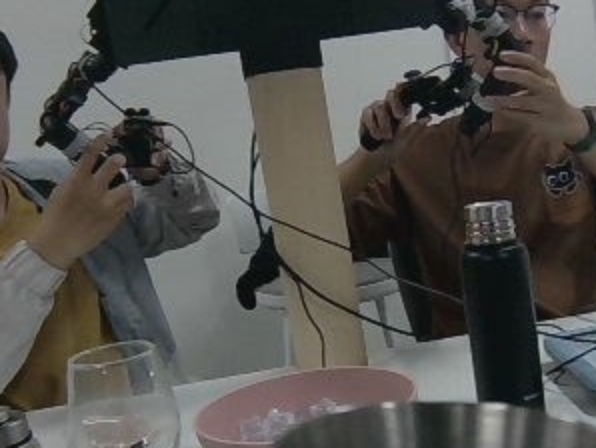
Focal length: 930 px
Measured from the camera, the spot at (147, 441) is 26 inches away.
Measured from the camera, the spot at (121, 283) is 57 inches away.
Measured from the camera, the spot at (267, 55) is 46 inches away.
Measured from the camera, the spot at (283, 239) is 47 inches away.
Measured from the camera, the spot at (485, 35) is 50 inches away.
Measured from the camera, the spot at (265, 45) is 46 inches away.
In this image, the depth of the spot at (145, 133) is roughly 50 inches.
